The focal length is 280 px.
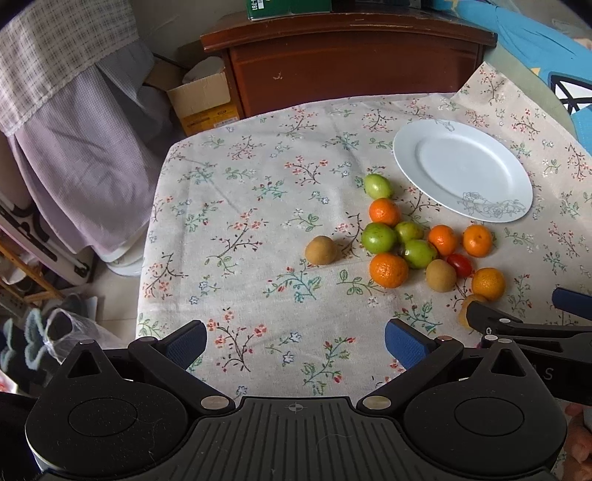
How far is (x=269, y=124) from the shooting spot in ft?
1.293

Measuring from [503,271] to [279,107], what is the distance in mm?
393

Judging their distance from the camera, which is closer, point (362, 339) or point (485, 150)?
point (362, 339)

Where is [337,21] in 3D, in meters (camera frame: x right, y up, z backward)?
(0.057, 0.323, -0.277)

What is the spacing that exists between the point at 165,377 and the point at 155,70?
691 mm

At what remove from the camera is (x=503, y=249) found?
0.237 m

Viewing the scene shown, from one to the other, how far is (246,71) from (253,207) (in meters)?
0.225

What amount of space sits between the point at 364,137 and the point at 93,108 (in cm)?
47.4

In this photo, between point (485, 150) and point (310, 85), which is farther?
point (310, 85)

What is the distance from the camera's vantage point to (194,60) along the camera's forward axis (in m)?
0.606

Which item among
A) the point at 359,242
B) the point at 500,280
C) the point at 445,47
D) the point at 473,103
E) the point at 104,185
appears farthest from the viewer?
the point at 104,185

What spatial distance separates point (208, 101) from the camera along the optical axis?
18.87 inches

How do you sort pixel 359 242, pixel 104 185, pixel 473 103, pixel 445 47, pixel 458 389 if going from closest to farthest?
1. pixel 458 389
2. pixel 359 242
3. pixel 445 47
4. pixel 473 103
5. pixel 104 185

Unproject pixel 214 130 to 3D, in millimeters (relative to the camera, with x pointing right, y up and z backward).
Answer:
(-132, 203, -401)

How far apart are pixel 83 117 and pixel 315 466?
22.82 inches

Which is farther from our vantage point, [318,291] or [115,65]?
[115,65]

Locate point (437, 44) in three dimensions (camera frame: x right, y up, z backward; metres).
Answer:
(0.234, 0.349, -0.313)

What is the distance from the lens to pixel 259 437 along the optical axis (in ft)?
0.158

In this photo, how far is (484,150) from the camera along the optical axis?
0.319 metres

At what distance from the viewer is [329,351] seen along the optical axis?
0.690 ft

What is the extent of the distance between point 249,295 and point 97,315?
2.165ft

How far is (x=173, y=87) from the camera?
474mm

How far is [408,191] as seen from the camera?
0.296 m
